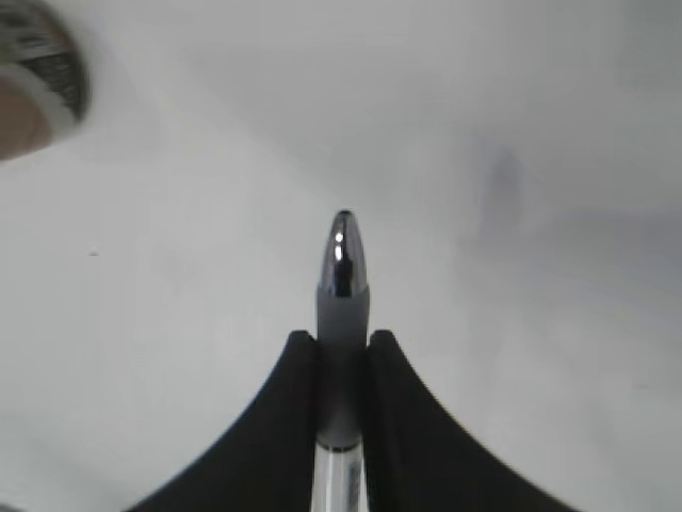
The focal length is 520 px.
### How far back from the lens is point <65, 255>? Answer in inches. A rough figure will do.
It's roughly 11 in from the lens.

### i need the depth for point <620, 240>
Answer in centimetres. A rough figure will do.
Point <620, 240> sits about 16 cm away.

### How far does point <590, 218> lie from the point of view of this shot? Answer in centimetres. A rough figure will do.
It's 16 cm away.

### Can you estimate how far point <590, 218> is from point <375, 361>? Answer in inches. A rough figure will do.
That's roughly 4 in.

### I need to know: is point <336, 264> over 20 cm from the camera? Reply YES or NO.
NO.

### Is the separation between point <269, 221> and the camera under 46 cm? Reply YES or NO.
YES.

